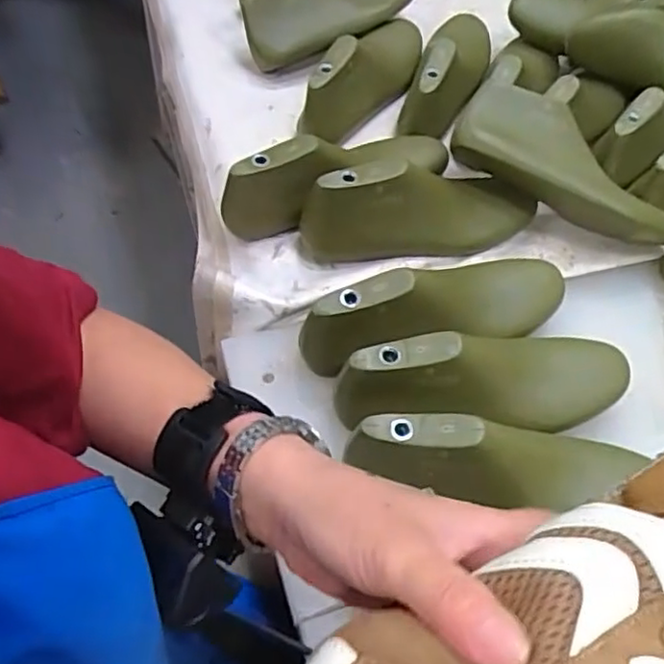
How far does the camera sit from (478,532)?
245 mm

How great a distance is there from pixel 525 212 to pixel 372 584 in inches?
20.78

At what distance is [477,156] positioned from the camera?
64.0cm

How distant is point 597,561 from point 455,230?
0.468 m

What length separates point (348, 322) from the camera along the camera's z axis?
51.9cm

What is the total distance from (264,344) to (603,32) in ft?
1.742

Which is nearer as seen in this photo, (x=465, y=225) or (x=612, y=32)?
(x=465, y=225)

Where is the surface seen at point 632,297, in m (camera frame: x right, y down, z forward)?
(0.298, -0.035, 0.643)

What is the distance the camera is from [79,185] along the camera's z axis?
1.625 m

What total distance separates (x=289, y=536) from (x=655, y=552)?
0.133m

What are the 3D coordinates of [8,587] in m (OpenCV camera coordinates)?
(-0.101, 0.079, 0.205)

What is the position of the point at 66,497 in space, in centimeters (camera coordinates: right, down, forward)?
(-9.6, 5.9, 23.7)

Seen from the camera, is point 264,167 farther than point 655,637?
Yes

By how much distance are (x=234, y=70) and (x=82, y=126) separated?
1.084m

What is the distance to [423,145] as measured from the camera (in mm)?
685

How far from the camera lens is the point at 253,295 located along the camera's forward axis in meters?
0.580

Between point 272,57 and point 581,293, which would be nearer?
point 581,293

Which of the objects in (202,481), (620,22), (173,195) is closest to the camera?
(202,481)

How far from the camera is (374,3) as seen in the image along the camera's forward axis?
781mm

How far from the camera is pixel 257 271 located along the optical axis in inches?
24.84

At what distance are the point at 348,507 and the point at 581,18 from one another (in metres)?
0.738

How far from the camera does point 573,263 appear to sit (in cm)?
66.0

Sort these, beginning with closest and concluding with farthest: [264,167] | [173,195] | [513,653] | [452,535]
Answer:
1. [513,653]
2. [452,535]
3. [264,167]
4. [173,195]
